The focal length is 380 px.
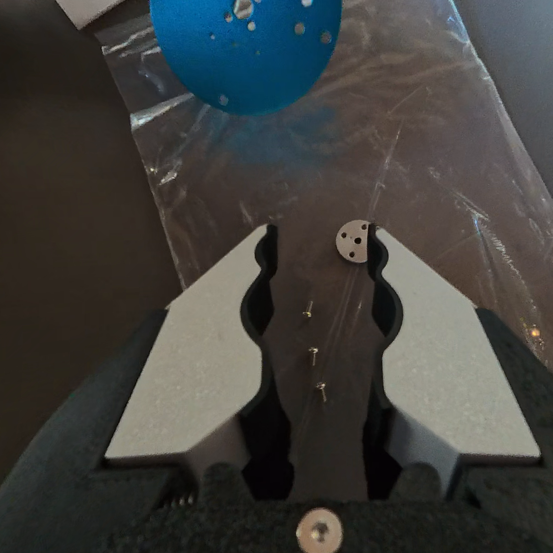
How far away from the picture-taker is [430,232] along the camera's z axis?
0.169 m

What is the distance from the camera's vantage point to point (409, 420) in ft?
0.215

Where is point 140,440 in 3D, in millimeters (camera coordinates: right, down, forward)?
(-22, 28, 69)

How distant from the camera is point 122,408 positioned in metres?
0.075

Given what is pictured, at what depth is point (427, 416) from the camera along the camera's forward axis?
6.5 cm

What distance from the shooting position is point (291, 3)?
0.490ft

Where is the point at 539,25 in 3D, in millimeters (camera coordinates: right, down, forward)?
(135, -128, 176)

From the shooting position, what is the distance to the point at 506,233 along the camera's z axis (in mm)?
162

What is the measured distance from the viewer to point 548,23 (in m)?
0.175

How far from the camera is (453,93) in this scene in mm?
178

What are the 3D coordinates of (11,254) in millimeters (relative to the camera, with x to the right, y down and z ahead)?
(-127, -11, 207)

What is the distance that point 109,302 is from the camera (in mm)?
193
